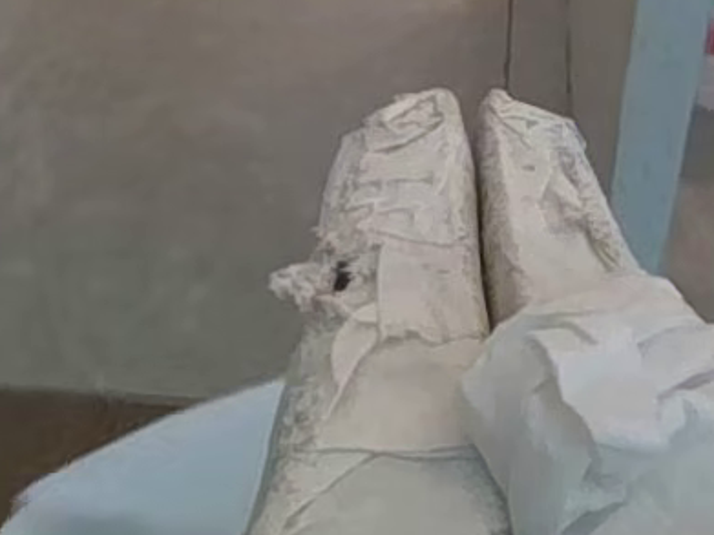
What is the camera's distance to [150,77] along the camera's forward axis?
47.67 inches

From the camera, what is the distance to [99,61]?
4.046 feet

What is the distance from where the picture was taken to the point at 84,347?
38.26 inches

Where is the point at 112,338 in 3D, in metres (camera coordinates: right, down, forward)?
(-0.202, 0.058, 0.977)

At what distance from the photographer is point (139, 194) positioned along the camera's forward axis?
1094mm

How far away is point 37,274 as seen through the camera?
1.028 meters

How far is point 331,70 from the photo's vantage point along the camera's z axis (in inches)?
47.70

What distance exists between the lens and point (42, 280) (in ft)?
3.362

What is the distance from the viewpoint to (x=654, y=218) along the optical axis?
2.452ft

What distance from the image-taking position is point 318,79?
3.946ft
